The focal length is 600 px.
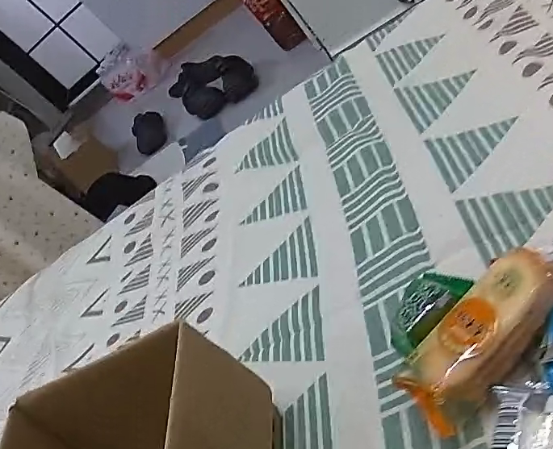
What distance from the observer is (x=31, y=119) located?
10.343ft

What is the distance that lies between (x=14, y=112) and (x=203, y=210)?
2.882m

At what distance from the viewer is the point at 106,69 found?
8.259 feet

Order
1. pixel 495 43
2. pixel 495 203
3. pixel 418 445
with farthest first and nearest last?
pixel 495 43
pixel 495 203
pixel 418 445

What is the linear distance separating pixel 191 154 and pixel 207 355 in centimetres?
154.6

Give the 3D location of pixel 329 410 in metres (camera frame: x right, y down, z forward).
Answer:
(0.032, 0.102, 0.325)

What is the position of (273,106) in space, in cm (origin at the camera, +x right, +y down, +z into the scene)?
(0.0, -12.5, 63.3)

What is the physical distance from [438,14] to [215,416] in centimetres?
44.7

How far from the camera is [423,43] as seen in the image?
0.527 metres

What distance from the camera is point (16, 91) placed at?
313.5 centimetres

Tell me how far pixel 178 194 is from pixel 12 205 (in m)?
0.470

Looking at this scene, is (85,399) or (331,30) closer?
(85,399)

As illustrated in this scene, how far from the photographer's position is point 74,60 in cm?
316.4

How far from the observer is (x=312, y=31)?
5.435 feet

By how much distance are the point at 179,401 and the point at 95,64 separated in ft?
10.546

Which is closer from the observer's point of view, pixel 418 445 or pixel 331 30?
pixel 418 445

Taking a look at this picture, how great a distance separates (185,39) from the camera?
2620 mm

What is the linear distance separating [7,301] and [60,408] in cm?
45.9

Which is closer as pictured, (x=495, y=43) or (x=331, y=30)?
(x=495, y=43)

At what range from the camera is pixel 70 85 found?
10.696 ft

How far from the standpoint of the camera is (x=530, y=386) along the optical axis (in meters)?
0.246

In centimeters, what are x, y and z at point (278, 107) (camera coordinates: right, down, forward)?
(0.5, -12.2, 62.2)

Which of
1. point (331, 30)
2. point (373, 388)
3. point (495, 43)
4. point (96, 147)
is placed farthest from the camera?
point (96, 147)
